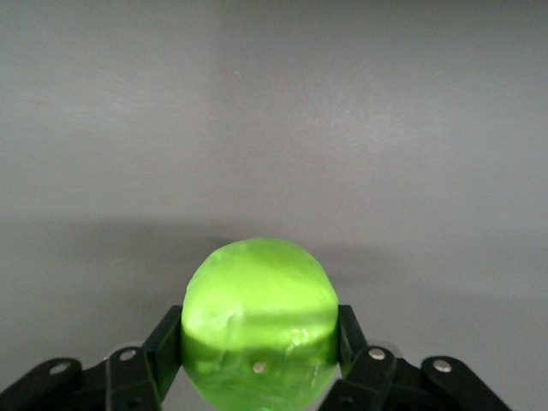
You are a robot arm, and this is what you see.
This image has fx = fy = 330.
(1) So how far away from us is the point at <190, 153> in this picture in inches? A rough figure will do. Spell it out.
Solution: Ten inches.
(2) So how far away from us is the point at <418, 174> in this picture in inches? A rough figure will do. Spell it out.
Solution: Ten inches.
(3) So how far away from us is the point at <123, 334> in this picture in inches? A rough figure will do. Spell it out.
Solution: Ten inches.
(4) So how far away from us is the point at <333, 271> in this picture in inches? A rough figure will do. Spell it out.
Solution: Ten inches.
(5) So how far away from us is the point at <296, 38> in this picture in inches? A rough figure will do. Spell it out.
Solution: Nine inches.
